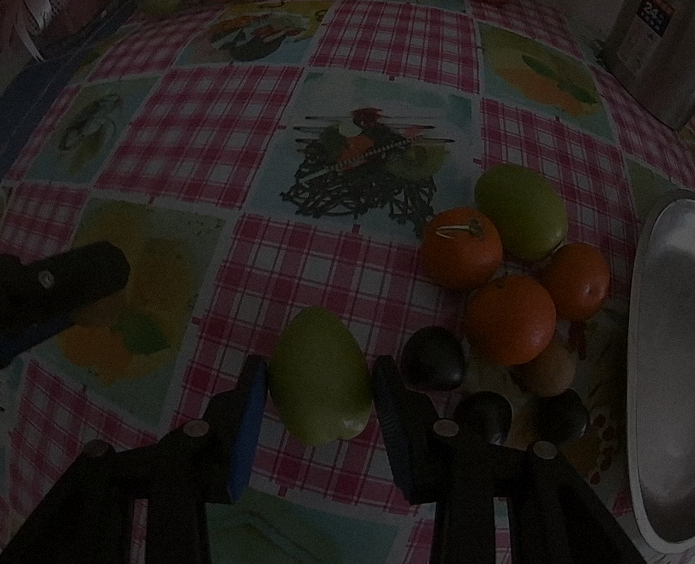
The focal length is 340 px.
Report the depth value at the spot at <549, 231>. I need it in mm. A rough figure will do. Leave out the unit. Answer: 133
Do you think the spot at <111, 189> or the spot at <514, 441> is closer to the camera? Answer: spot at <514, 441>
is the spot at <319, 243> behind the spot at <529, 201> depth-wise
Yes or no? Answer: Yes
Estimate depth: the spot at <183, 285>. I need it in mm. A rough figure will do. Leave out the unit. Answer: 161
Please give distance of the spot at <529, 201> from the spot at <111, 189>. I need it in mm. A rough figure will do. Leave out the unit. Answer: 247
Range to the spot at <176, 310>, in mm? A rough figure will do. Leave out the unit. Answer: 157
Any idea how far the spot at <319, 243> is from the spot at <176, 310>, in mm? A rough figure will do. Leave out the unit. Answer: 81
